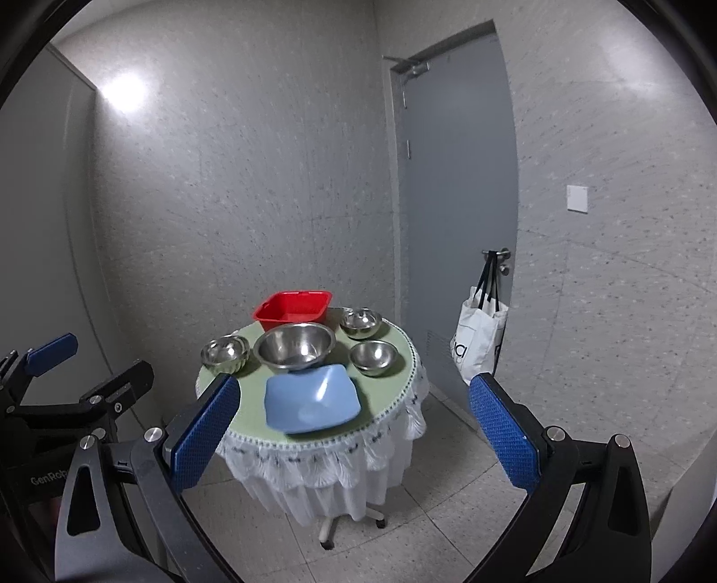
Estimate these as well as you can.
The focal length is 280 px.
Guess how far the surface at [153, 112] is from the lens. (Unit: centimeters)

Around 89.1cm

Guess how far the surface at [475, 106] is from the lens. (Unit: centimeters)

Around 94.1cm

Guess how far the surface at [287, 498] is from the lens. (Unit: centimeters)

Around 50.8cm

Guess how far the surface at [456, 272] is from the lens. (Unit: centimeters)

Around 139.7cm

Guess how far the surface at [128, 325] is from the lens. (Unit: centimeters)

Around 118.1cm

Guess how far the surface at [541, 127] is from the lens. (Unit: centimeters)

Around 67.9cm

